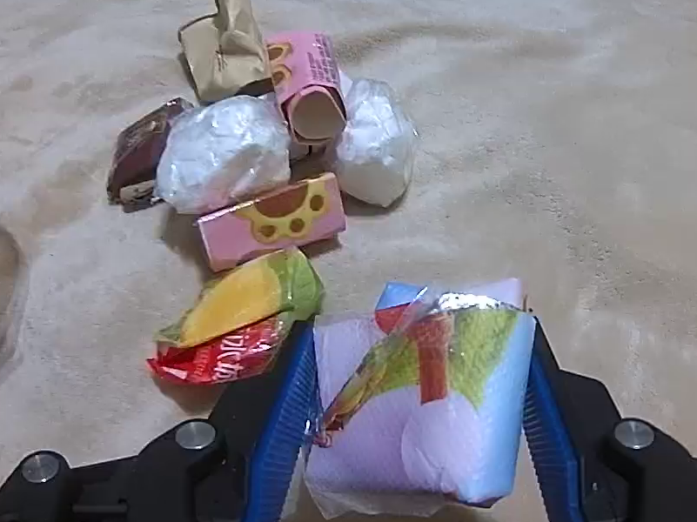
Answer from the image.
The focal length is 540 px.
**Question:** Which image half, right or left, should the arm drop a lid in so it is on the other side from the part of the brown paper bag at column 226, row 36?
**Answer:** Right.

**Question:** Pulling the brown paper bag at column 226, row 36 to centre it in the picture: is the leading edge its left or right side?
**Answer:** Right.

